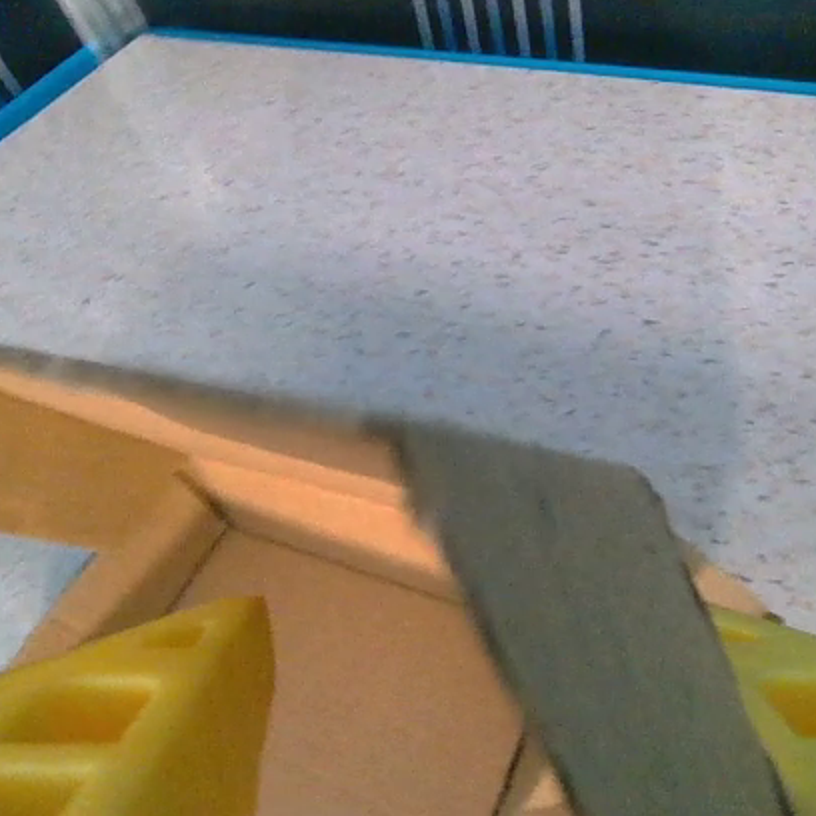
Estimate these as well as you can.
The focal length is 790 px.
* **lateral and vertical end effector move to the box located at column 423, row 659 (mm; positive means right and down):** -6, 121
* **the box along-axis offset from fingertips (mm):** 106
